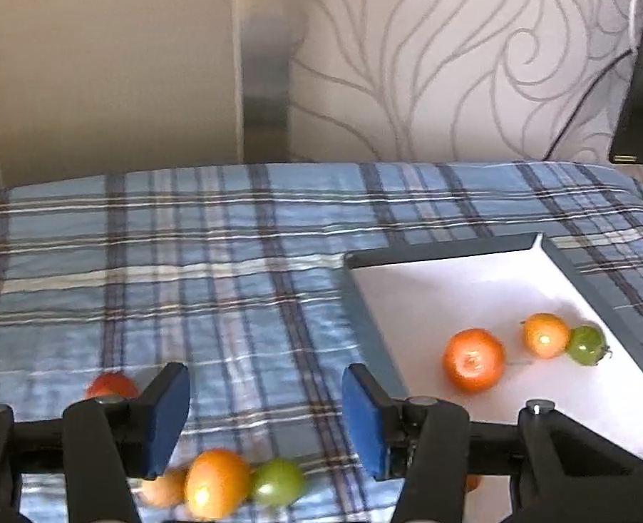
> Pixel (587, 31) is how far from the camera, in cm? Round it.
Depth: 62 cm.
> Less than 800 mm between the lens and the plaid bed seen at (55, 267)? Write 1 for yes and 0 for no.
1
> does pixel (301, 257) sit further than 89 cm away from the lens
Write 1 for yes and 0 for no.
0
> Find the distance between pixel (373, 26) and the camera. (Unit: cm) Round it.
Approximately 57 cm.
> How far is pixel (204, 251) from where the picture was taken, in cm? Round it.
Around 42 cm.
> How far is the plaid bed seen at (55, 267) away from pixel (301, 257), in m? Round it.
~0.20 m
